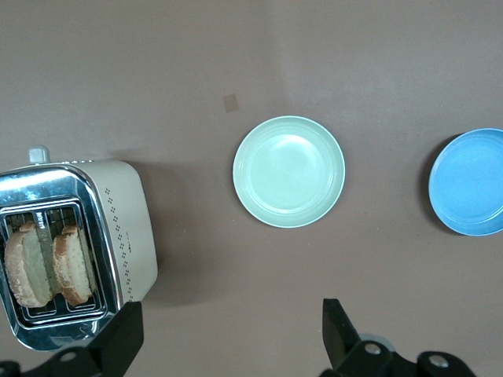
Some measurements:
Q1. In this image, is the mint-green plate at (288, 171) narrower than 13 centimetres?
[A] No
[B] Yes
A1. A

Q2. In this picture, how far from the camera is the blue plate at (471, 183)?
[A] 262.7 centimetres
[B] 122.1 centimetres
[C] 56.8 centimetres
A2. C

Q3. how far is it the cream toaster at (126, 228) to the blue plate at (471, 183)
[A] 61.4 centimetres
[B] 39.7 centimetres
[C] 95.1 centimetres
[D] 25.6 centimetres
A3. A

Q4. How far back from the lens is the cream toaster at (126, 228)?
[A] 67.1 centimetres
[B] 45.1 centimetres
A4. B

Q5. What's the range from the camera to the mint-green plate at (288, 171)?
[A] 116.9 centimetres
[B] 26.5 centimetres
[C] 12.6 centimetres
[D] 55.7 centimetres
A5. D

